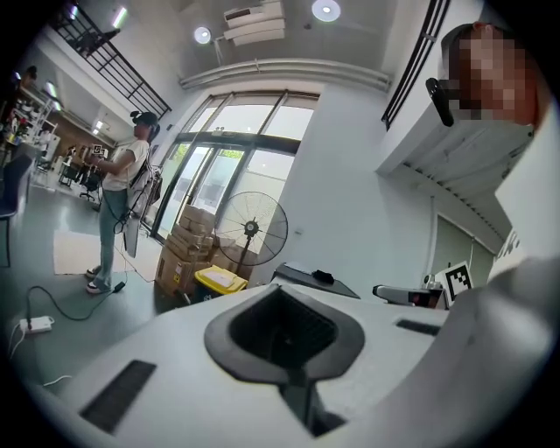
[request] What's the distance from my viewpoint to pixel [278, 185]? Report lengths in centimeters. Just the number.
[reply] 215.9
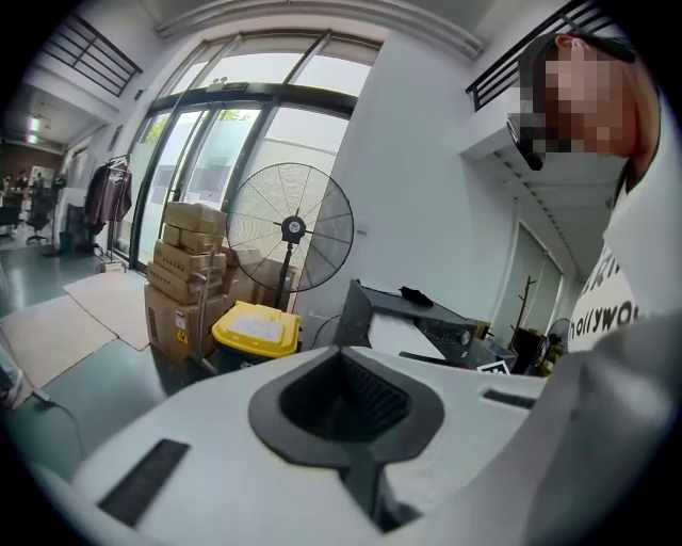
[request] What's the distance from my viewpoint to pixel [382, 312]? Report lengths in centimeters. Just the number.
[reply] 58.1
